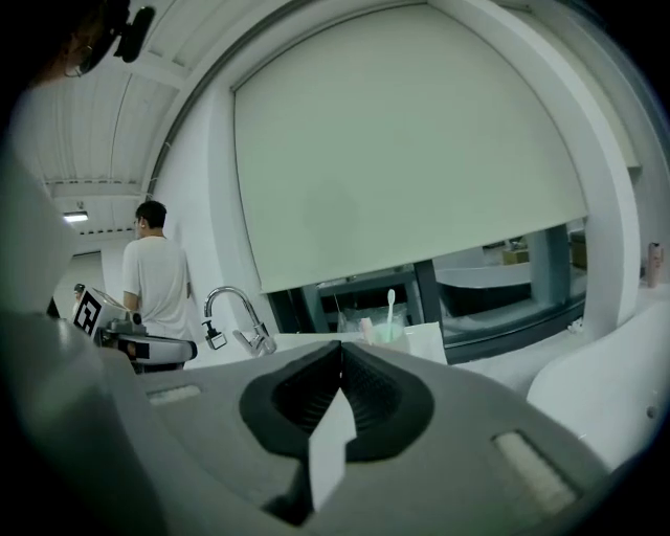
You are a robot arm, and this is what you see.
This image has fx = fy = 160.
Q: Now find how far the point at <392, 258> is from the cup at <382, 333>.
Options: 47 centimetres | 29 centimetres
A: 29 centimetres
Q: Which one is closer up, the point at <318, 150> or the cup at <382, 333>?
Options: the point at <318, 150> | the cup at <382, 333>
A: the cup at <382, 333>
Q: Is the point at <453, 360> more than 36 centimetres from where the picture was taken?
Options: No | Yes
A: Yes
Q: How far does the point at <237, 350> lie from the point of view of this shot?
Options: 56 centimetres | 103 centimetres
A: 56 centimetres
